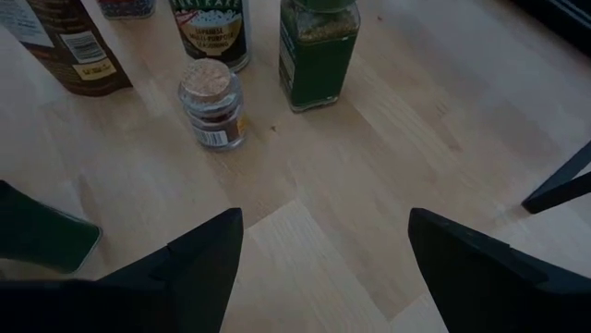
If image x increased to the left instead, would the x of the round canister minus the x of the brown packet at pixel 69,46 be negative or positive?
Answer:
Negative
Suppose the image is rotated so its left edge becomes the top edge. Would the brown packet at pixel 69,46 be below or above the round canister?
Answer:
Above
